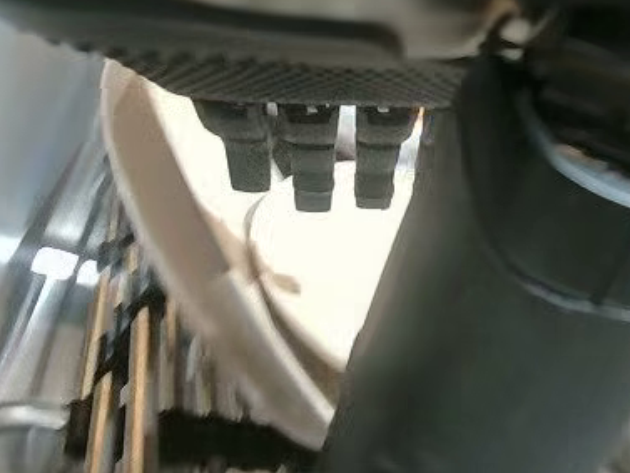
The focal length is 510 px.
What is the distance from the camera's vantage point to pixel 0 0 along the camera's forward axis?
0.053 meters

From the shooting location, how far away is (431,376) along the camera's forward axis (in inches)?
2.29

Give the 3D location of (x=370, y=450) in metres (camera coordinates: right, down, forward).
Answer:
(0.007, 0.029, 0.068)

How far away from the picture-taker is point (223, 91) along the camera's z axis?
3.12 inches

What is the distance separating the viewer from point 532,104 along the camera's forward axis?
1.93 inches

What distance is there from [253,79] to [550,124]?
0.040m

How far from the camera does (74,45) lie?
0.061 meters

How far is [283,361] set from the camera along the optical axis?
168mm

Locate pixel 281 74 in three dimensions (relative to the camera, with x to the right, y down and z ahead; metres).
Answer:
(-0.004, -0.022, 0.069)

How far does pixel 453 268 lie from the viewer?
0.053 metres

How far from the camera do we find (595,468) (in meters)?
0.061

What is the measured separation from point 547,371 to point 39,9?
0.208ft

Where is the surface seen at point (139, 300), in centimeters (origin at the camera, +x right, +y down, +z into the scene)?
(-7.2, 2.7, 22.4)

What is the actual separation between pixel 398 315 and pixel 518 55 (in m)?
0.032

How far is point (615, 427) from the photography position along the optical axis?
0.057 m

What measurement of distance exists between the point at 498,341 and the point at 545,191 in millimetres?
17

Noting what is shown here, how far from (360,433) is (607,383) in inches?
1.29

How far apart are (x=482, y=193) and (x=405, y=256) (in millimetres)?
14
